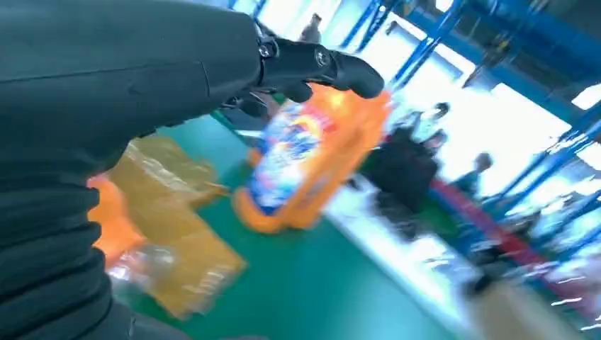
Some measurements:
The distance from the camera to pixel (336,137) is forty centimetres.
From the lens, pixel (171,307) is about twenty-five centimetres away.
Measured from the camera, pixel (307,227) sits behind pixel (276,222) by ten centimetres.
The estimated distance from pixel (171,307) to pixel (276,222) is twenty-one centimetres.
